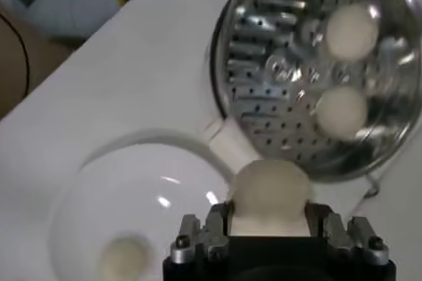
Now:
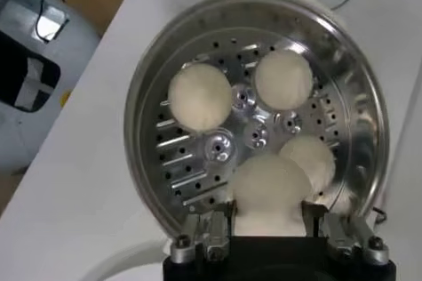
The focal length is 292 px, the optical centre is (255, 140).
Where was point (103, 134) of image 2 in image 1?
[172, 24]
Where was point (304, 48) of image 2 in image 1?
[378, 14]
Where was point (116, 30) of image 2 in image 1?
out of view
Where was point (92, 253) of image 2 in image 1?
[131, 121]
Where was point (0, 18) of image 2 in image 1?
out of view
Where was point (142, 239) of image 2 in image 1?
[174, 126]
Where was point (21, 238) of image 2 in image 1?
[79, 84]
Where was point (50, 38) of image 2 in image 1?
out of view
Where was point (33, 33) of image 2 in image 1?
out of view
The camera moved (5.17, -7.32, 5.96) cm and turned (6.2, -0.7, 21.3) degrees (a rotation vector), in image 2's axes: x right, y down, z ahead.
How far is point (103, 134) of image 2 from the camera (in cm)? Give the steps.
Same point in image 1: (172, 24)
Lens distortion: small
Corrected for the turn = (172, 24) rotated by (-6.2, 0.7, -21.3) degrees = (149, 94)
Parallax in x = 149 - 103 = 46 px
Pixels from centre = 149 - 255 = -106 px
Depth = (focal length × move right - pixels from centre × move ahead) / parallax = (292 × 5.17 - (-106) × 5.96) / 46 = (1509.64 - (-631.76)) / 46 = 2141.4 / 46 = 46.6 cm
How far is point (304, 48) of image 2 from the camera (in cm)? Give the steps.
Same point in image 1: (378, 14)
Lens distortion: small
Corrected for the turn = (378, 14) rotated by (-6.2, 0.7, -21.3) degrees = (330, 14)
Parallax in y = 14 - 48 = -34 px
Pixels from centre = 14 - 140 = -126 px
Depth = (focal length × move down - pixels from centre × move ahead) / parallax = (292 × (-7.32) - (-126) × 5.96) / (-34) = (-2137.44 - (-750.96)) / (-34) = -1386.48 / (-34) = 40.8 cm
